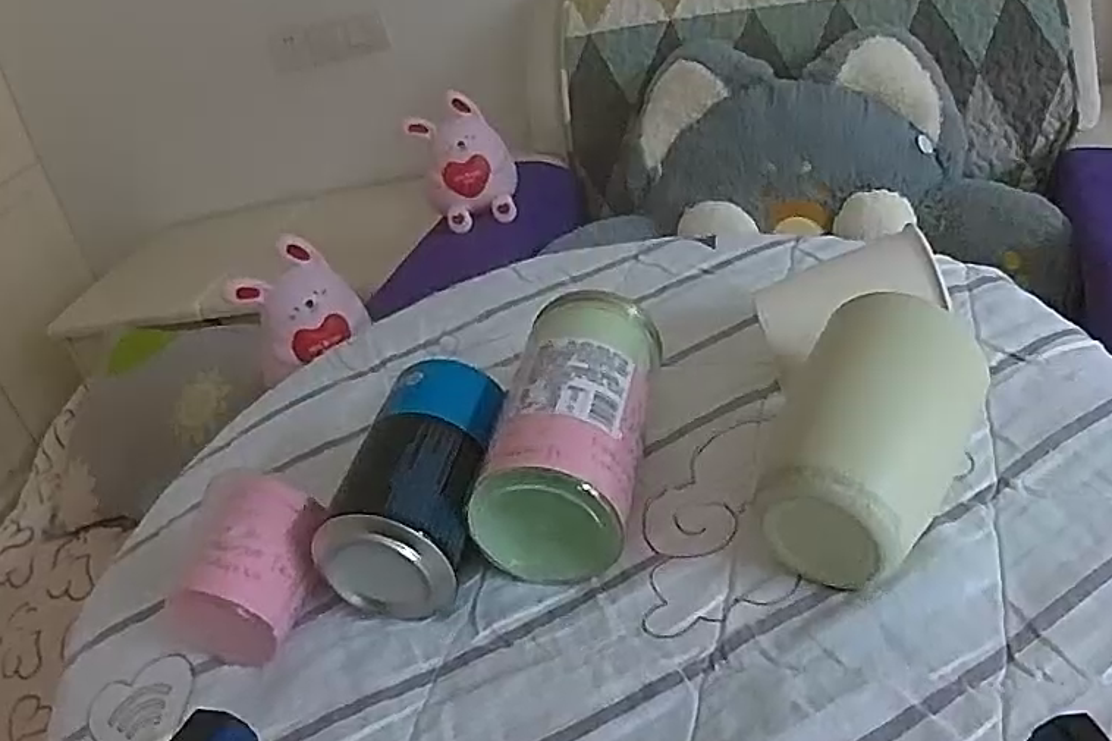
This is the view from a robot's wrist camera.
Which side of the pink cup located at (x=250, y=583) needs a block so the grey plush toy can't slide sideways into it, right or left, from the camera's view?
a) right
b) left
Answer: a)
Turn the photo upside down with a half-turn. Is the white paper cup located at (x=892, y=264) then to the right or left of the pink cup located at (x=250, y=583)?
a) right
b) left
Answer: b)
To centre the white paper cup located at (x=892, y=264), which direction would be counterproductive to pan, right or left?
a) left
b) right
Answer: a)
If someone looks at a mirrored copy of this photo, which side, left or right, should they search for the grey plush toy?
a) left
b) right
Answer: a)
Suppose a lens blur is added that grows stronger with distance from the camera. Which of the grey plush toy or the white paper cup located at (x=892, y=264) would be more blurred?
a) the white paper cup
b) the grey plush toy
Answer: b)
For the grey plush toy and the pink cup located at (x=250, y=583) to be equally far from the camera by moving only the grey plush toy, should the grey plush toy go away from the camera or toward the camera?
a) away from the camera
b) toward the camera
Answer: b)
